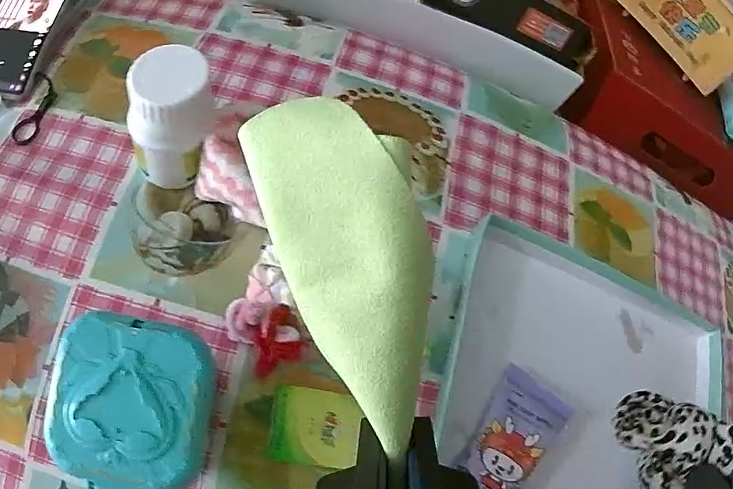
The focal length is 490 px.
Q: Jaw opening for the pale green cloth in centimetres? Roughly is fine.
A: 3 cm
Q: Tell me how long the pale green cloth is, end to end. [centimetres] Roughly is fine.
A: 8 cm
